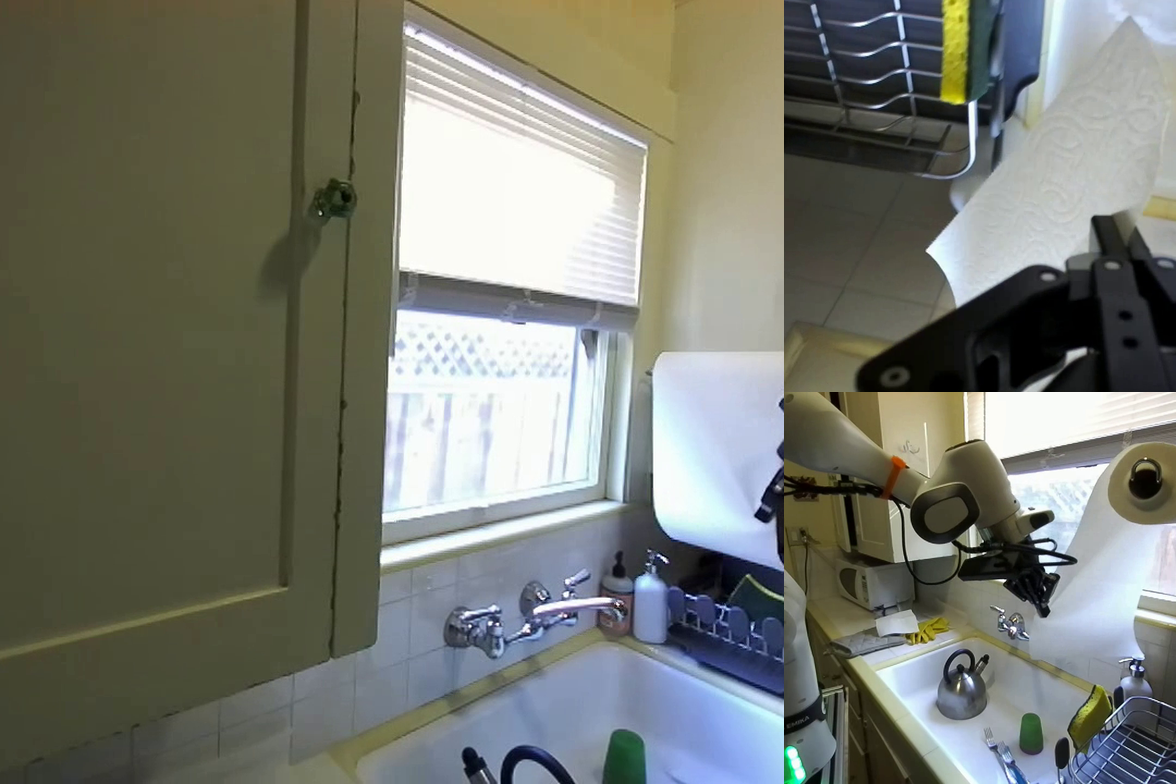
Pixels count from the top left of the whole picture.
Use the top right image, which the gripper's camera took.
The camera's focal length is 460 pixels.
| true distance the spot at [1074, 300] to the spot at [1089, 12] | 22.6 in. |
| the spot at [1089, 12] depth from viewpoint | 23.9 in. |
| the spot at [844, 364] distance from viewpoint | 19.2 in. |
| Distance (the spot at [1001, 114], the spot at [931, 378]) | 13.5 in. |
| the spot at [1074, 300] depth from viewpoint | 4.7 in. |
